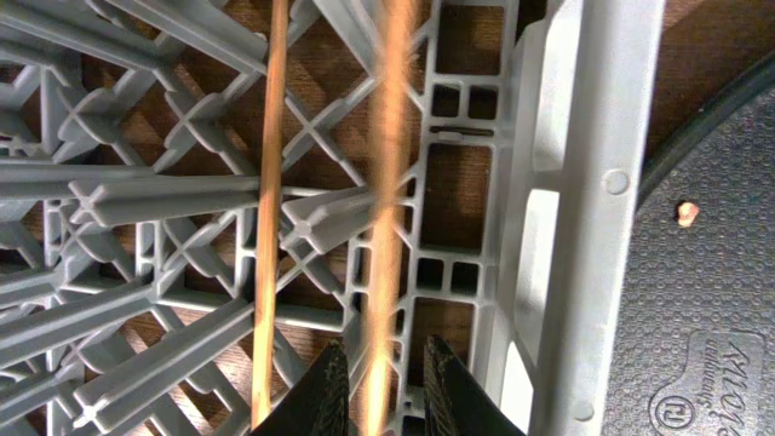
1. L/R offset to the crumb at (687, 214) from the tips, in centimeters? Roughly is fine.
right: 11 centimeters
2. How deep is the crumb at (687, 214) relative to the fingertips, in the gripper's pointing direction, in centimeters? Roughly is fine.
6 centimeters
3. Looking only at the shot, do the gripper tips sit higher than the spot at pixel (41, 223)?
no
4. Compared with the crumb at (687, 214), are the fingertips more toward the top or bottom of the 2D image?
bottom
